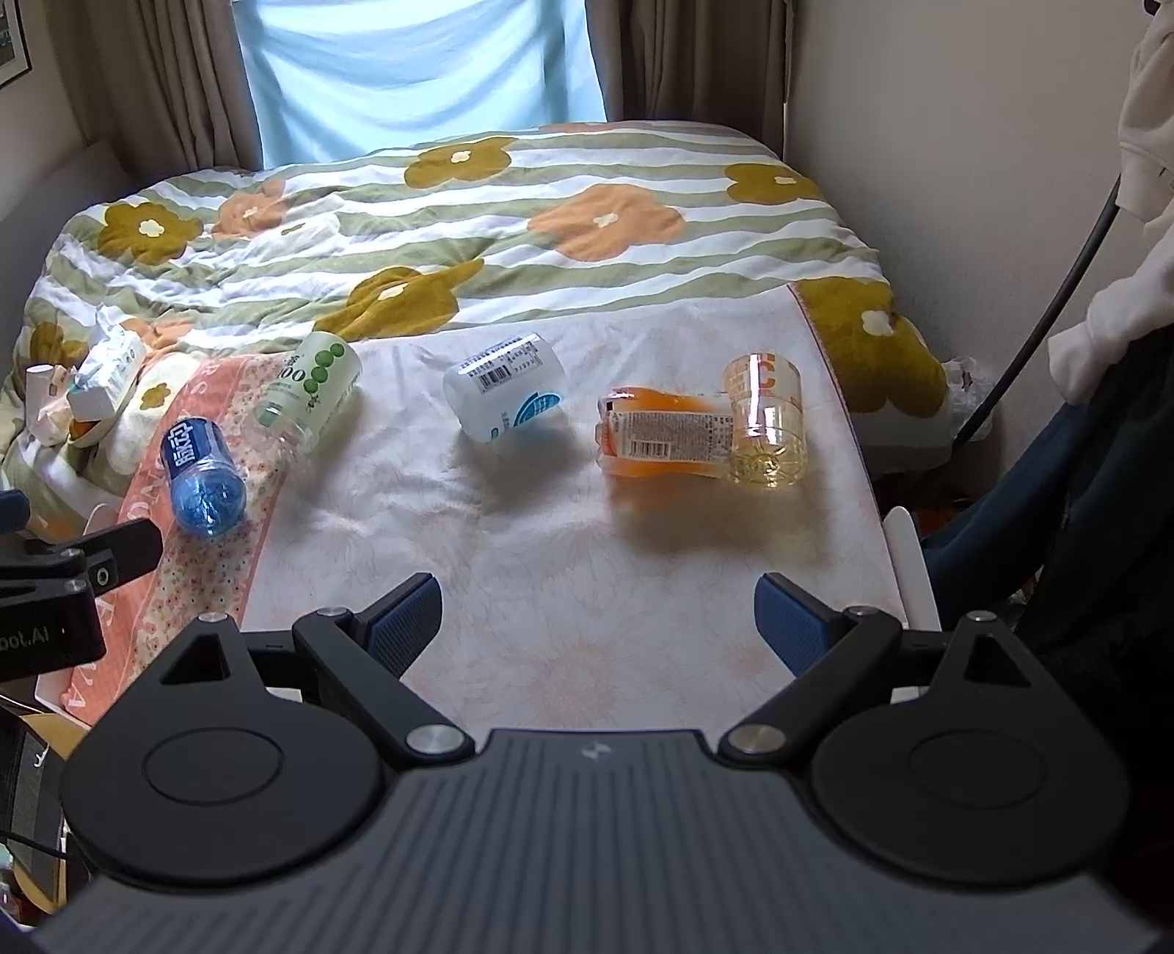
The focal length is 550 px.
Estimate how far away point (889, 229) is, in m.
0.897
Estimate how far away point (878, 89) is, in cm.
77.3
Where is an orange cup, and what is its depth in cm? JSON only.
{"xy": [663, 434], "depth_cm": 33.8}
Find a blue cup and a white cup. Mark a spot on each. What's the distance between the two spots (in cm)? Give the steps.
Blue cup: pixel (202, 477), depth ≈ 32.4 cm
White cup: pixel (508, 396), depth ≈ 37.3 cm
Difference across the image ≈ 23.3 cm
Depth difference = 37.3 − 32.4 = 4.9 cm
Total distance = √(difference across the image² + depth difference²) = √(23.3² + 4.9²) = 23.8 cm
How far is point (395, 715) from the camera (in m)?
0.061
